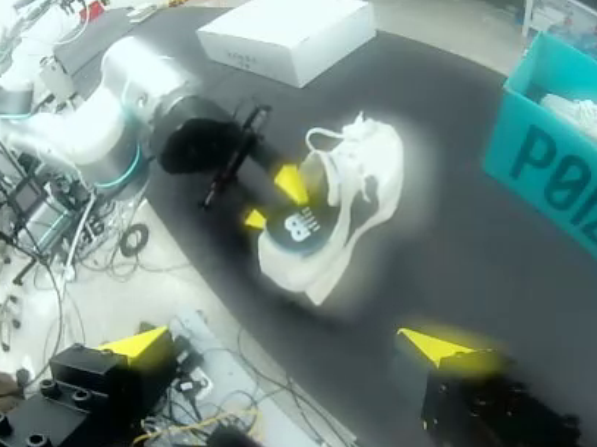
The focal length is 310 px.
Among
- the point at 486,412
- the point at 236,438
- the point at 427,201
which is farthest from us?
the point at 236,438

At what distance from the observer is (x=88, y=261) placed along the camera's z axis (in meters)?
1.509

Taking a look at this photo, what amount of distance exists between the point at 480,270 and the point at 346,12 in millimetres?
593

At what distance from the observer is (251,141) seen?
0.320 metres

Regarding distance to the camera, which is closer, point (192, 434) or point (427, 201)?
point (427, 201)

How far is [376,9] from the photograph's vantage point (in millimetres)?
2300

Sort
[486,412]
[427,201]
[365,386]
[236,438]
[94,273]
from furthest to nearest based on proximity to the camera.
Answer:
[94,273] → [236,438] → [427,201] → [365,386] → [486,412]

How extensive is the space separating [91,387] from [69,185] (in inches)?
89.87

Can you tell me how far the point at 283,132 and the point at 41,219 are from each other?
1800mm

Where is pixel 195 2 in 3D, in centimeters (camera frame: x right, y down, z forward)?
(-150.1, -331.2, 357.2)

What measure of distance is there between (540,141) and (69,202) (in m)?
2.232

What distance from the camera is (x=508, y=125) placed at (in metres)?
0.323

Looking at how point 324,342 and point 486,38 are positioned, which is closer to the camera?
point 324,342

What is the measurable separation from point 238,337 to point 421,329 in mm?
911

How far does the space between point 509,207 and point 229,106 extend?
1.872 feet

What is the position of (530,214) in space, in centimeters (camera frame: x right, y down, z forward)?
(34.4, -1.2, 36.5)

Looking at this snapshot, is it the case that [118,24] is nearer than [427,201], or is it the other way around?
[427,201]

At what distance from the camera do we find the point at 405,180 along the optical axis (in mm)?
440

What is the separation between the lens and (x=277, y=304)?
1.278 feet

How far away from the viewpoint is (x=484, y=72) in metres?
0.533

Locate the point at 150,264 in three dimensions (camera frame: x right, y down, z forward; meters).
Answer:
(-0.732, 0.205, 1.404)

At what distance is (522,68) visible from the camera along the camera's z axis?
1.087 ft

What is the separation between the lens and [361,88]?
1.855ft
